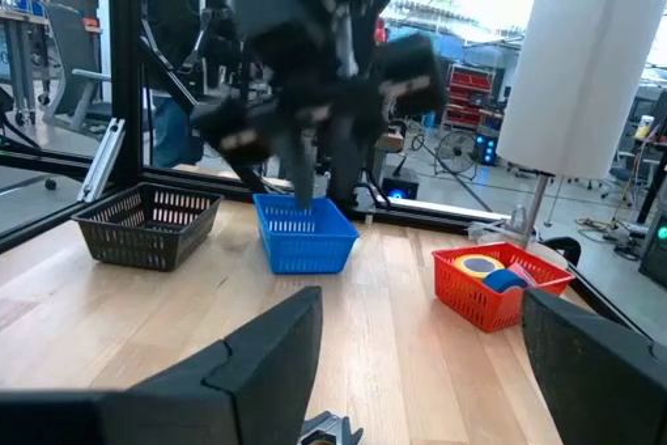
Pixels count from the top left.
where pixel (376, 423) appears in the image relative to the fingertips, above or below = below
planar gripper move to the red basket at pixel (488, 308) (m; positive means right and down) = (+0.097, +0.177)
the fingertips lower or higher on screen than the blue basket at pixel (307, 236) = lower
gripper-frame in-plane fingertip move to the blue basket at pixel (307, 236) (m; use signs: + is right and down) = (-0.101, +0.117)
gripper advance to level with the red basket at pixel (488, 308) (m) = 0.302
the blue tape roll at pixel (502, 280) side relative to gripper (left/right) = right
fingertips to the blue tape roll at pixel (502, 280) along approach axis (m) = 0.319
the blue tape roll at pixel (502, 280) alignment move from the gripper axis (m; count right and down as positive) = (+0.115, +0.152)
